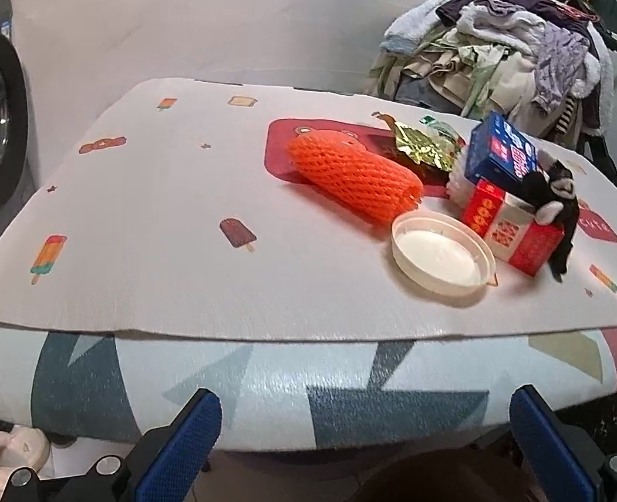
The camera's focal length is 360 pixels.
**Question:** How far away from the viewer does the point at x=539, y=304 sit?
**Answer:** About 10.4 inches.

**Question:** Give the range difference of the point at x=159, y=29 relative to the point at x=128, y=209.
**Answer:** About 24.6 inches.

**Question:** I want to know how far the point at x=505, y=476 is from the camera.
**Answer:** About 11.6 inches.

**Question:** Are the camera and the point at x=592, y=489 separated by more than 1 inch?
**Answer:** Yes.

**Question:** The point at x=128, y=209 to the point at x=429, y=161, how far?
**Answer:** About 12.3 inches.

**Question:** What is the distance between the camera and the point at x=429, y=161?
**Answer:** About 15.0 inches.

